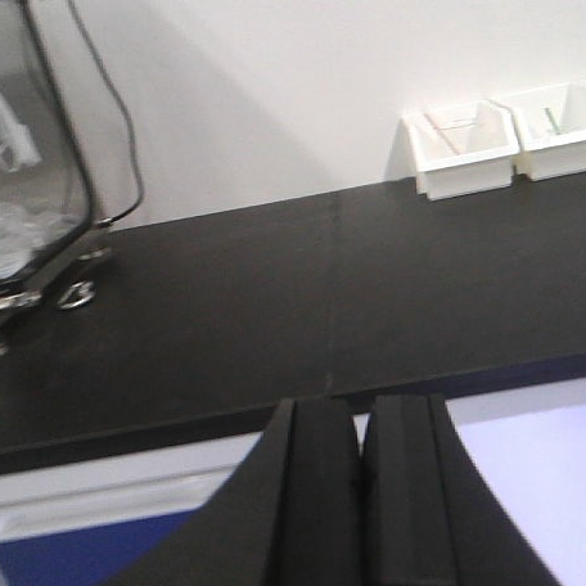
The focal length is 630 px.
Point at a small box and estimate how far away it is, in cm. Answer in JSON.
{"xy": [482, 140], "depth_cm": 107.3}
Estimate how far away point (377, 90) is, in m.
1.129
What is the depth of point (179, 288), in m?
0.819
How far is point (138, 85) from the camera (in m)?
1.111
